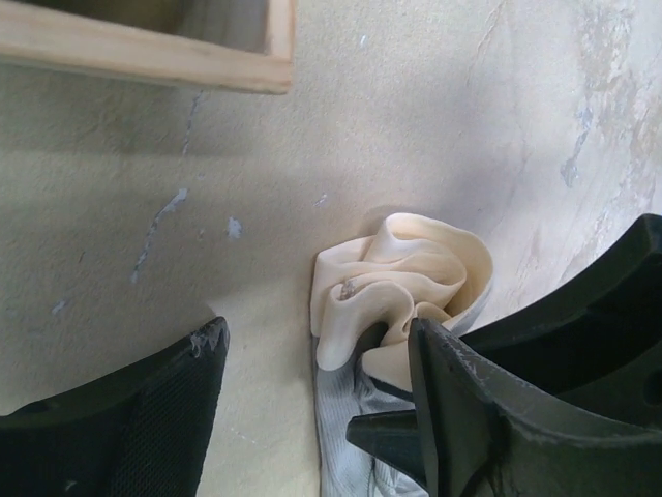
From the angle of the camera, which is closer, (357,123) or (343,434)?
(357,123)

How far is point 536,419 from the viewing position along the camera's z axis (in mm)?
71

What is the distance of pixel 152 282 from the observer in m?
0.133

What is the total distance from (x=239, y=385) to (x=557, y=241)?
27.6 cm

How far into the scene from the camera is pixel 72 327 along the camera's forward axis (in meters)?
0.122

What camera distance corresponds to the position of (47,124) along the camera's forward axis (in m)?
0.106

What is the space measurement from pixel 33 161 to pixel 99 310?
0.043 meters

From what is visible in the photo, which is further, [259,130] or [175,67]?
[259,130]

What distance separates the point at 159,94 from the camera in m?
0.120

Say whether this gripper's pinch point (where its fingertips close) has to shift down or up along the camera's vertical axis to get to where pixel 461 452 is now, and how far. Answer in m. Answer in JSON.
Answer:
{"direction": "down", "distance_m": 0.019}

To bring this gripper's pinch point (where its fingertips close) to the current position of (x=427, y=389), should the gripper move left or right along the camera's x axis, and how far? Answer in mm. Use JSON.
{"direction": "right", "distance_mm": 29}

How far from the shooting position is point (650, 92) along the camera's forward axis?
15.28 inches

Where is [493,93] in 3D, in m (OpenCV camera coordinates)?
(0.083, -0.079, 0.223)

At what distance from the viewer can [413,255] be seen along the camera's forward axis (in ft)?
0.594

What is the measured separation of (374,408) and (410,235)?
8.0 cm

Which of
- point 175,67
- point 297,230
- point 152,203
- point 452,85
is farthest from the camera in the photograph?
point 452,85

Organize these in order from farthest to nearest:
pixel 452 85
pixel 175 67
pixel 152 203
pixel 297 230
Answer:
pixel 452 85 > pixel 297 230 > pixel 152 203 > pixel 175 67

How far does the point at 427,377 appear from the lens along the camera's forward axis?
0.430 ft

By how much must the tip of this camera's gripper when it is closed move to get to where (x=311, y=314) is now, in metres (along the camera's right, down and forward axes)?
(-0.007, 0.000, 0.031)

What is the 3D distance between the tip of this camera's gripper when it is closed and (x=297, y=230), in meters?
0.038

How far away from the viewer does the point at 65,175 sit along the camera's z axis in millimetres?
111

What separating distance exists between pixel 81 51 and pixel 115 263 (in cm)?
7.3

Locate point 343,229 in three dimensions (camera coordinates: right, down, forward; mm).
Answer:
(5, -8, 180)

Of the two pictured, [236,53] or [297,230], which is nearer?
[236,53]

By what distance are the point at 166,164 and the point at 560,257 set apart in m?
0.324

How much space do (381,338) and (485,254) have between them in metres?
0.055

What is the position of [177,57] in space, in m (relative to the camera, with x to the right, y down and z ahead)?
(-0.025, -0.031, 0.073)
